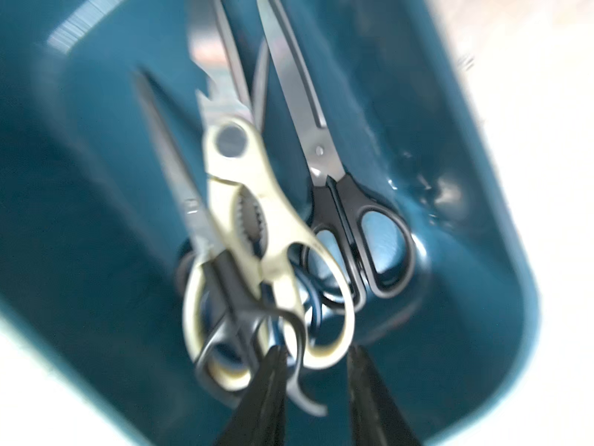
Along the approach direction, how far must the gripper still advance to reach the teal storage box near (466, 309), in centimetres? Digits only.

3.2

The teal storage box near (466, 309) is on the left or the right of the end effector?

right

